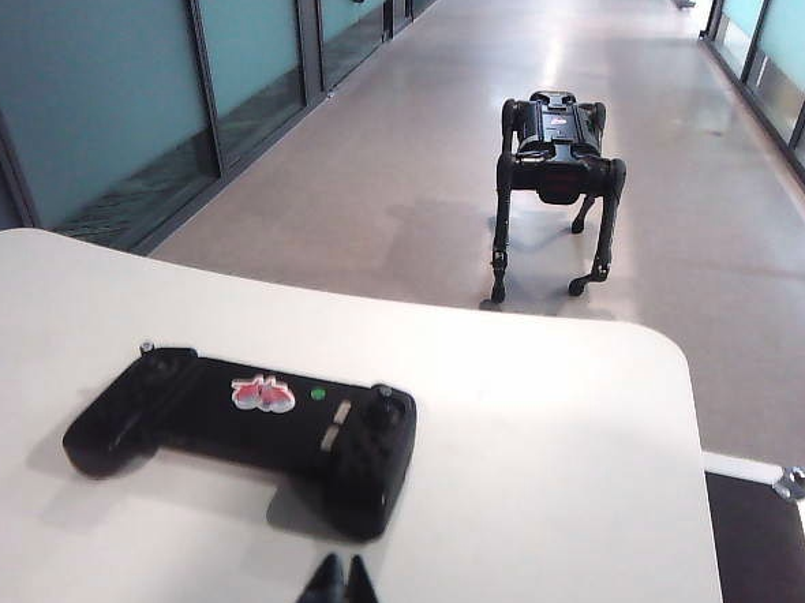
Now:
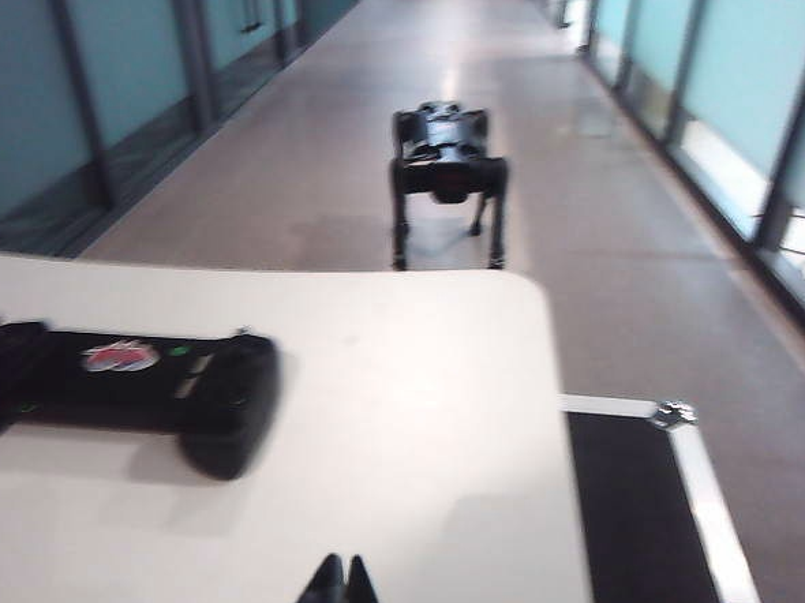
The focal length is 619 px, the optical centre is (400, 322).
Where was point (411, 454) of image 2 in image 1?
[549, 539]
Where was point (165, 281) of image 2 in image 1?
[297, 302]
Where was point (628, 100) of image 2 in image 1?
[754, 95]
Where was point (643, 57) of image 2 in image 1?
[776, 50]
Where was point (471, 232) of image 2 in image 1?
[572, 229]
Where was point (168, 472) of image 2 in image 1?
[308, 523]
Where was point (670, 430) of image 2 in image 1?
[797, 502]
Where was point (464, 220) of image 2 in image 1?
[565, 215]
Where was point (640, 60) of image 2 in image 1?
[773, 53]
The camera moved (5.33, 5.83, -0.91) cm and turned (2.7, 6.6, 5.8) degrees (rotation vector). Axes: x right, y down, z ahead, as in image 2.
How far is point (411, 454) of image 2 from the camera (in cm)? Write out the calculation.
Match in image 1: (549, 539)
Lens distortion: small
Without the rotation = (549, 539) rotated by (-2.7, -6.6, -5.8) degrees = (500, 554)
Parallax in y = 554 − 454 = 100 px
Pixels from centre = 554 − 322 = 232 px
Depth = (focal length × move down − pixels from centre × move ahead) / parallax = (619 × 5.83 − 232 × (-0.91)) / 100 = (3608.77 − (-211.12)) / 100 = 3819.89 / 100 = 38.2 cm
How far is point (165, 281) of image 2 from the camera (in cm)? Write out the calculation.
Match in image 1: (297, 302)
Lens distortion: small
Without the rotation = (297, 302) rotated by (-2.7, -6.6, -5.8) degrees = (222, 345)
Parallax in y = 345 − 281 = 64 px
Pixels from centre = 345 − 322 = 23 px
Depth = (focal length × move down − pixels from centre × move ahead) / parallax = (619 × 5.83 − 23 × (-0.91)) / 64 = (3608.77 − (-20.93)) / 64 = 3629.7 / 64 = 56.7 cm
